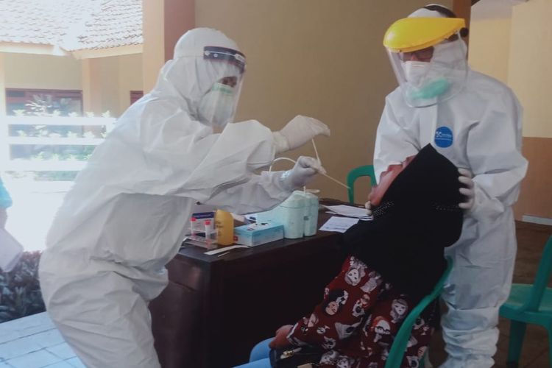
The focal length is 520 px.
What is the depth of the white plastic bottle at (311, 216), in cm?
214.1
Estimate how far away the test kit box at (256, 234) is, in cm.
200.2
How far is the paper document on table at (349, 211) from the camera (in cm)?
267.4
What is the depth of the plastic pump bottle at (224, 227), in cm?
196.4
